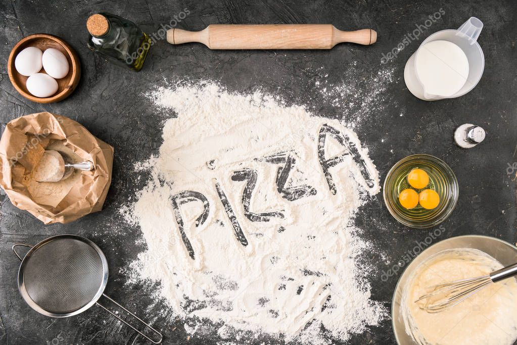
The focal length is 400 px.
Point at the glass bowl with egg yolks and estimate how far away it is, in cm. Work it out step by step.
Pixel: (435, 184)
Edge pixels: (384, 198), (457, 184)
Size in pixels = √((457 − 384)² + (198 − 184)²) = 74 px
True size ≈ 14.2 cm
Distance = focal length × true size ÷ size in pixels = 400 × 14.2 ÷ 74 = 76.8 cm
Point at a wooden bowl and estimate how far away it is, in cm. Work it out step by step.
Pixel: (43, 45)
Edge pixels: (10, 51), (79, 82)
Size in pixels = √((79 − 10)² + (82 − 51)²) = 76 px
True size ≈ 13.8 cm
Distance = focal length × true size ÷ size in pixels = 400 × 13.8 ÷ 76 = 72.6 cm
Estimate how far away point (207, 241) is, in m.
0.770
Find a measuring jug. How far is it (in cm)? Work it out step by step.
Pixel: (465, 44)
Edge pixels: (411, 92), (482, 28)
Size in pixels = √((482 − 411)² + (92 − 28)²) = 96 px
True size ≈ 17.5 cm
Distance = focal length × true size ÷ size in pixels = 400 × 17.5 ÷ 96 = 72.9 cm
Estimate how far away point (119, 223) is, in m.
0.772
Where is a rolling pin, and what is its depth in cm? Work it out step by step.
Pixel: (271, 36)
Edge pixels: (167, 36), (376, 36)
Size in pixels = 376 − 167 = 209 px
True size ≈ 39.0 cm
Distance = focal length × true size ÷ size in pixels = 400 × 39.0 ÷ 209 = 74.6 cm
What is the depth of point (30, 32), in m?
0.768
